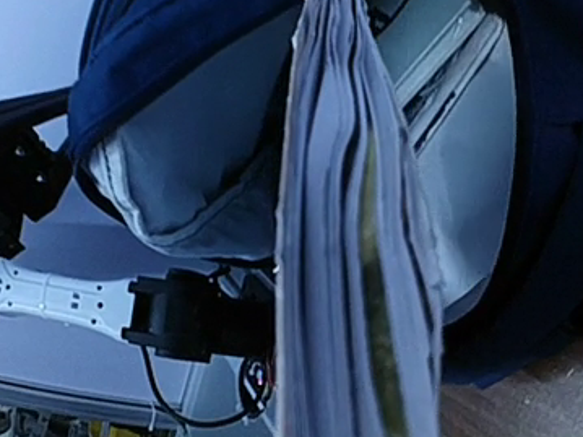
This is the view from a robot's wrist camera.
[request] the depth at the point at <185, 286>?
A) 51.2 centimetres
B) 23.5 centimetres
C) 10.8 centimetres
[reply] A)
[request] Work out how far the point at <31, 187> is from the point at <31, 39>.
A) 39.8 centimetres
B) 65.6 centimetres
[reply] A)
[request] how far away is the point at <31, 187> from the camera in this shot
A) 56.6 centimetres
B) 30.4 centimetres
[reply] B)
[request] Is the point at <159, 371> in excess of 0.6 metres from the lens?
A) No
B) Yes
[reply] B)
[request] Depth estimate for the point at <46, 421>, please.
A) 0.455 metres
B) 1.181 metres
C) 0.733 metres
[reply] B)
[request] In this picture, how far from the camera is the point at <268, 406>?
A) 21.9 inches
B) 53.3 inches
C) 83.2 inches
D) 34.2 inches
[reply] A)
